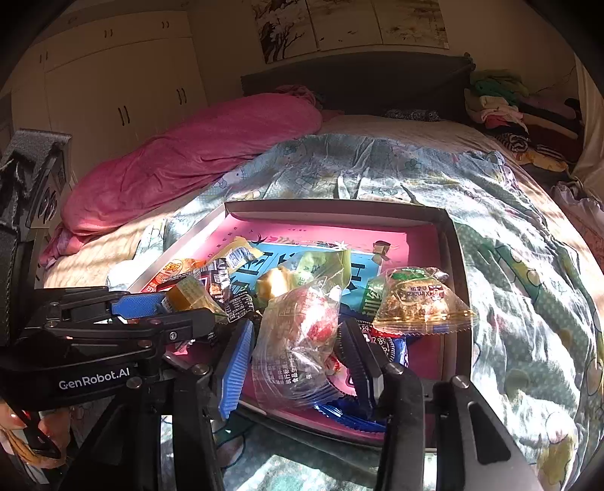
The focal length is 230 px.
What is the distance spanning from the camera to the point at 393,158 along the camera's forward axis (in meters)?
0.422

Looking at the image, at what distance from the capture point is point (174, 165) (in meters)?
0.550

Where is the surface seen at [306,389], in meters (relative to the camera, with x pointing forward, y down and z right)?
(0.091, 0.055, 0.003)

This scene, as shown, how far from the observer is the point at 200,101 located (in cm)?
213.5

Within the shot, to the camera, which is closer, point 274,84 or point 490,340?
point 490,340

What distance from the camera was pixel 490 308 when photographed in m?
0.133

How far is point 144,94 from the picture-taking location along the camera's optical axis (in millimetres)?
1494

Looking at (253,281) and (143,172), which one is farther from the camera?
(143,172)

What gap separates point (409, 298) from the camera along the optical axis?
0.406ft

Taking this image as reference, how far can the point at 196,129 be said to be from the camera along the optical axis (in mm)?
610

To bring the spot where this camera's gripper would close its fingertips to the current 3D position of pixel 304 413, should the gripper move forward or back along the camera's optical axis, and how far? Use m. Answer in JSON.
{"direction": "back", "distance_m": 0.023}

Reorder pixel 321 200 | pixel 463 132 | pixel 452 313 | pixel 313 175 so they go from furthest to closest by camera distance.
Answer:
pixel 463 132 → pixel 313 175 → pixel 321 200 → pixel 452 313

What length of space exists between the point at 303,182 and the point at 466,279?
13.48 inches

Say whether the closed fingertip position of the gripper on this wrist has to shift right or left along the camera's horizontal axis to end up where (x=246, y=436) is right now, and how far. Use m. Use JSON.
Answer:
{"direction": "left", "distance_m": 0.035}

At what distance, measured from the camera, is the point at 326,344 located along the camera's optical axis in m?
0.101

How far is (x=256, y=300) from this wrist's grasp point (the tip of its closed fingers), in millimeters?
53

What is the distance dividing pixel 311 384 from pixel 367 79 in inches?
82.68

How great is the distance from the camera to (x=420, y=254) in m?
0.199

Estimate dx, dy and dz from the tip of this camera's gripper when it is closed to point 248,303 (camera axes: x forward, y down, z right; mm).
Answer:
(34, -8, -38)

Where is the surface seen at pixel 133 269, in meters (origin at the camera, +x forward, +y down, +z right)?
(0.281, 0.007, -0.247)

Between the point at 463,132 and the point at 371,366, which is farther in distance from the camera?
the point at 463,132

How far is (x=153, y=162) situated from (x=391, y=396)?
2.462 ft

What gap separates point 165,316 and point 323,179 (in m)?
0.362

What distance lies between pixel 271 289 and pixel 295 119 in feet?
2.961

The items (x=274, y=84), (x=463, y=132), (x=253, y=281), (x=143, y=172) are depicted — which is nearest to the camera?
(x=253, y=281)

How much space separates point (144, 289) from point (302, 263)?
0.171m

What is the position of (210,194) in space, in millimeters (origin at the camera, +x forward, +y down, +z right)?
(467, -154, -196)
